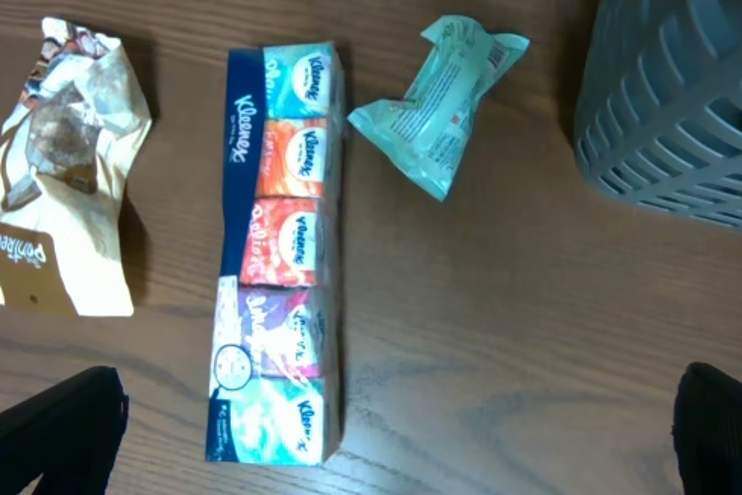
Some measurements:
Query: In the camera image, which way should you not move to go from the pale green wipes packet at column 418, row 125 toward the long Kleenex tissue pack at column 272, row 421, right or left?
Result: Right
Query: After a horizontal flip of the picture, which one should I tell a viewer is the rightmost, the pale green wipes packet at column 418, row 125 or the long Kleenex tissue pack at column 272, row 421?
Result: The long Kleenex tissue pack
Query: If the two vertical halves of the frame changed places, would the beige bag at column 43, row 266 be found to the right of the centre line?
Result: Yes
Query: Splitting the photo down the middle, which half would be safe to throw away if the beige bag at column 43, row 266 is needed, right or left?
Result: Right
